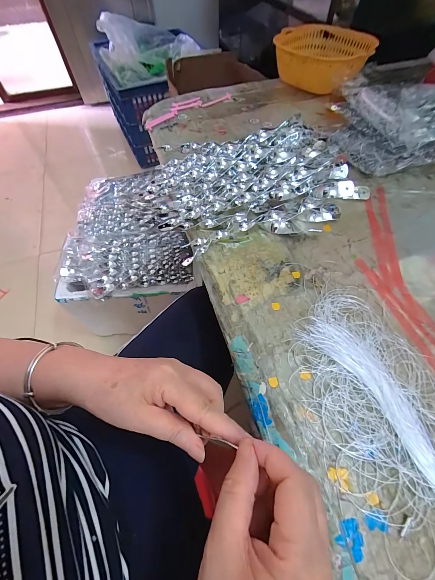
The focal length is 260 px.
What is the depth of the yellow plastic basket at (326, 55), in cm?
77.1
